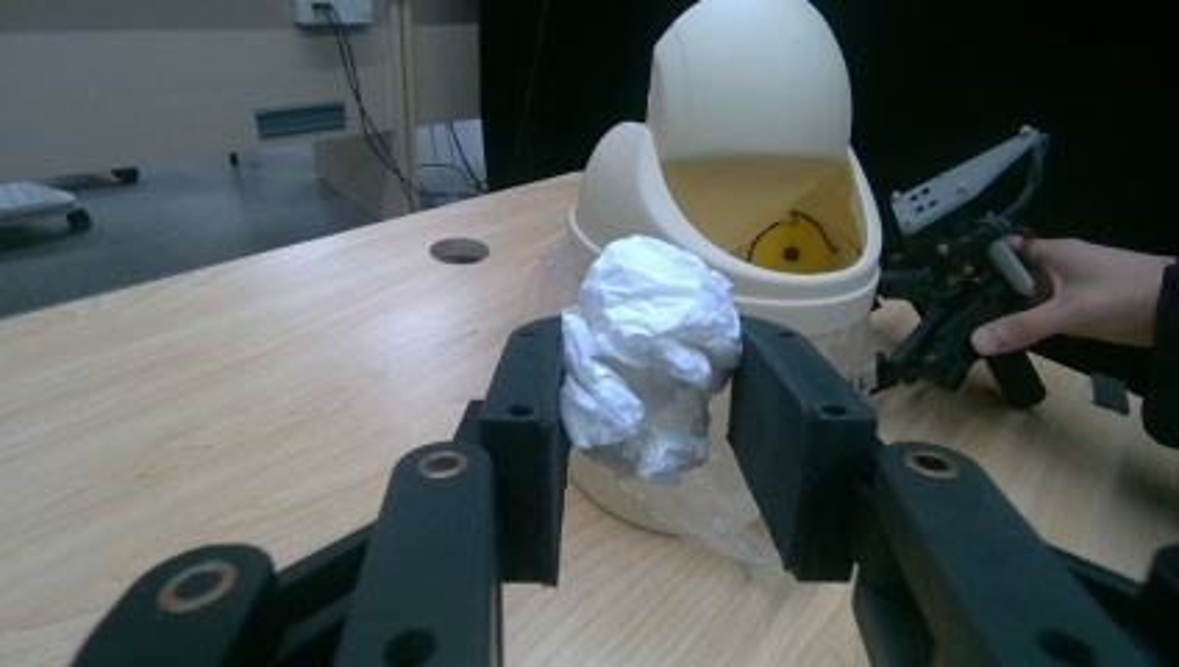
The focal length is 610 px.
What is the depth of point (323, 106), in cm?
149.9
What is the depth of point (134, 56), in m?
1.198
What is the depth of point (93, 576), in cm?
24.4
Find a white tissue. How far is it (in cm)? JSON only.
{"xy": [652, 320], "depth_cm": 9.4}
